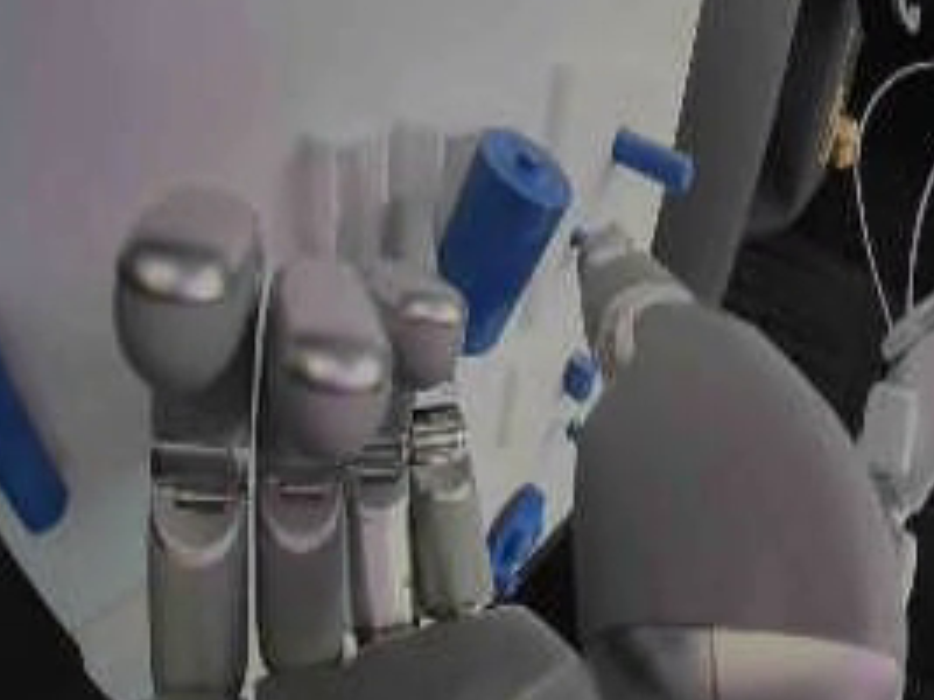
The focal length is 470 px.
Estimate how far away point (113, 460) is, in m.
0.11
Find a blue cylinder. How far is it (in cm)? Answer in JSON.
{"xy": [512, 201], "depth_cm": 14.0}
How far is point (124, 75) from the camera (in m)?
0.08
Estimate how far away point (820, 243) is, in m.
2.36
